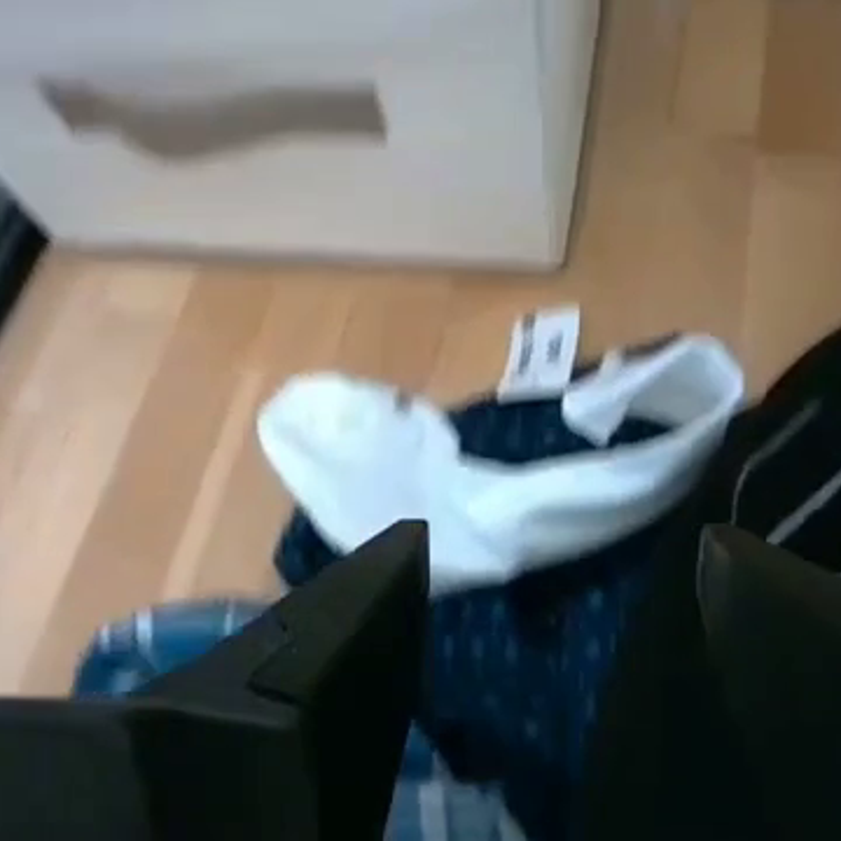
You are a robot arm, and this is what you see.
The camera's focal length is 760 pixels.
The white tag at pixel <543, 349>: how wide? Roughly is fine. It's about 3 cm across.
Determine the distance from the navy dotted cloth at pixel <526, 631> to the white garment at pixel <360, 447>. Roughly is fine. Best guess: 11 cm.
